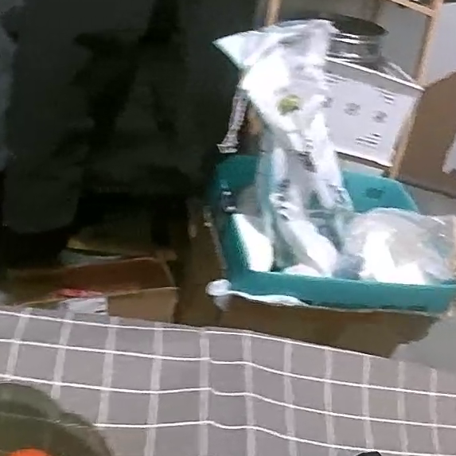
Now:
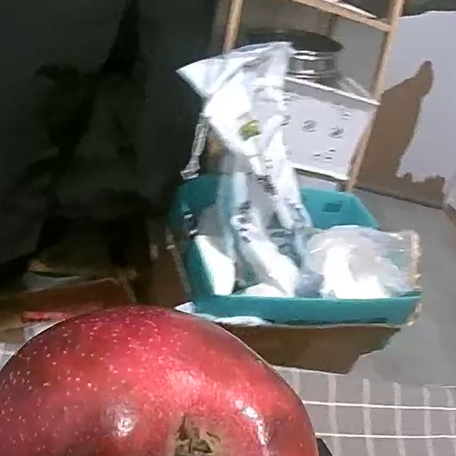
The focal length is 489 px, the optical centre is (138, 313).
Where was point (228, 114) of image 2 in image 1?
[265, 88]
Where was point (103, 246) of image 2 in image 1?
[142, 226]
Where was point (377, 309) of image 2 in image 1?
[417, 295]
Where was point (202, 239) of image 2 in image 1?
[240, 216]
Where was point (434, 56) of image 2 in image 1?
out of view
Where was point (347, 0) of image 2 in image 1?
out of view
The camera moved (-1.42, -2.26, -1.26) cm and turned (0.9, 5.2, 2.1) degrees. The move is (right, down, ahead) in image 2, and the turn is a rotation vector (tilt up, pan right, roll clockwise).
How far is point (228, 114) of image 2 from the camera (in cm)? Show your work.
Match in image 1: (265, 88)
Lens distortion: too large to triangulate
Depth ≈ 54.0 cm
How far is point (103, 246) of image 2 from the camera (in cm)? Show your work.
Match in image 1: (142, 226)
Lens distortion: small
Corrected for the turn = (142, 226) rotated by (-0.9, -5.2, -2.1) degrees = (95, 234)
Parallax in y = 234 - 246 = -12 px
Pixels from centre = 234 - 313 = -79 px
Depth = (focal length · move down - pixels from centre · move ahead) / parallax = (489 · (-2.26) - (-79) · (-1.26)) / (-12) = (-1105.14 - 99.54) / (-12) = -1204.68 / (-12) = 100.4 cm
